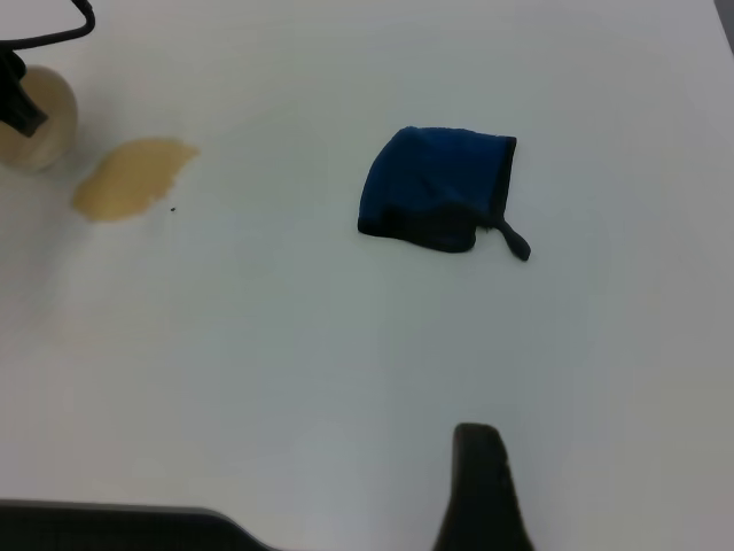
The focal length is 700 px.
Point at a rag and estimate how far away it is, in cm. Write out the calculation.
Location: (435, 188)
Edge pixels: (366, 181), (507, 196)
Size in the image = sqrt((507 - 366)^2 + (196 - 181)^2) = 142 px
Real size: about 12.2 cm
Distance = focal length * real size / size in the image = 700 * 12.2 / 142 = 60.1 cm
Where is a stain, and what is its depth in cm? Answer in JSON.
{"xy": [132, 179], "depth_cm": 61.5}
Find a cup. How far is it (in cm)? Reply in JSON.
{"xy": [60, 113], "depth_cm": 58.3}
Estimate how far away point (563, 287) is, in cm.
55.4
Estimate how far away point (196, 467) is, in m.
0.477
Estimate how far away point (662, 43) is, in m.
0.710
